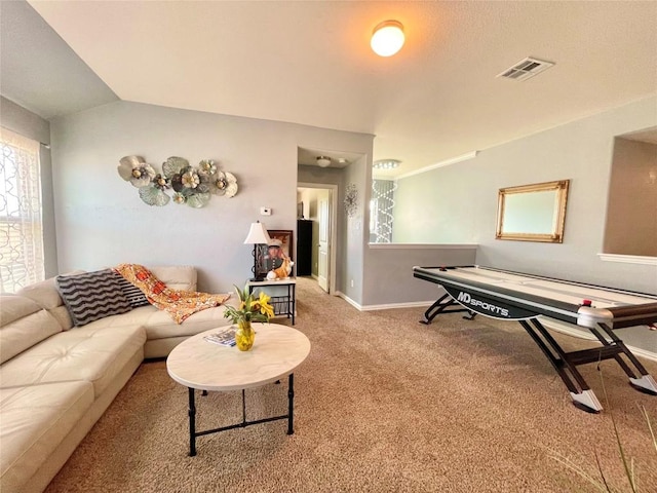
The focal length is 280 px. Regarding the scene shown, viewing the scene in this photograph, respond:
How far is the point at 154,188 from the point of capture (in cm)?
326

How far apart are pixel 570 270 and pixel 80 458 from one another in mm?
4692

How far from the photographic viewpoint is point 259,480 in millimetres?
1418

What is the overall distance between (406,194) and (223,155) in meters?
4.41

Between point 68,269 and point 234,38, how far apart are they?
10.0ft

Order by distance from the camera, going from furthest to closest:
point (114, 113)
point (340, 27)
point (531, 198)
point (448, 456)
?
point (531, 198) → point (114, 113) → point (340, 27) → point (448, 456)

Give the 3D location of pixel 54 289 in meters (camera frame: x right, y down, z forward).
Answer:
(-2.24, 0.35, 2.29)

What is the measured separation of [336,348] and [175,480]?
1.68 m

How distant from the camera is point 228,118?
343 centimetres

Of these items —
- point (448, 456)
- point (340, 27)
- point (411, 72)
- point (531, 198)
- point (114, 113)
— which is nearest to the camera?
point (448, 456)

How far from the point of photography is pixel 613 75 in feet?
7.84

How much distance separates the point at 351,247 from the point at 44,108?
12.9 ft

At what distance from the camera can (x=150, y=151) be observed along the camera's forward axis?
324 centimetres

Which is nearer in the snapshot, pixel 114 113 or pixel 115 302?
pixel 115 302

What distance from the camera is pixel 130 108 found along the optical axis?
3160 millimetres

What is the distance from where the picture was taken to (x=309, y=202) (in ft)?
23.8

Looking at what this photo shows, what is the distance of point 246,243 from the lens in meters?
3.45

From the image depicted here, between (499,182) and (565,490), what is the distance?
3.85m

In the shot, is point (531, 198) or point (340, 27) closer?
point (340, 27)

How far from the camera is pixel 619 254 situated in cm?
308

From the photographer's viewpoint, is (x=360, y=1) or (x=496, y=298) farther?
(x=496, y=298)

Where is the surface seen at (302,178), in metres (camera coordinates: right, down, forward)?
(-0.45, -1.16, 4.76)

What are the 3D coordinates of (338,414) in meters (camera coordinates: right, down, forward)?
(0.07, 1.13, 1.88)
